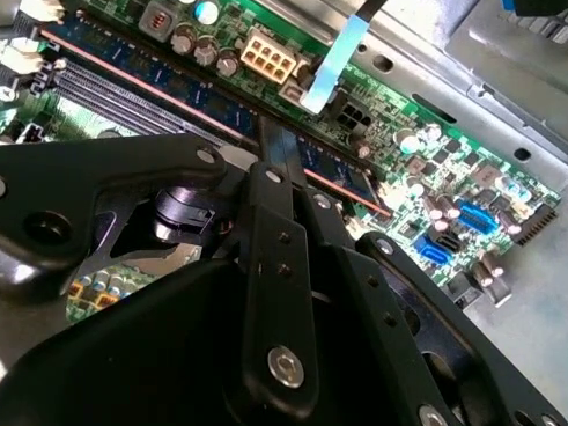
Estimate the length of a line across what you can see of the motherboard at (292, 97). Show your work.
Actual size ~ 22.2 cm
Endpoints: (21, 8), (535, 178)
Apparent size = sqrt((535 - 21)**2 + (178 - 8)**2) = 541 px
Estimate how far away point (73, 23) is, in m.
0.151
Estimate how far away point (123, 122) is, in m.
0.181
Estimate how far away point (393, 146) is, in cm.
19.8
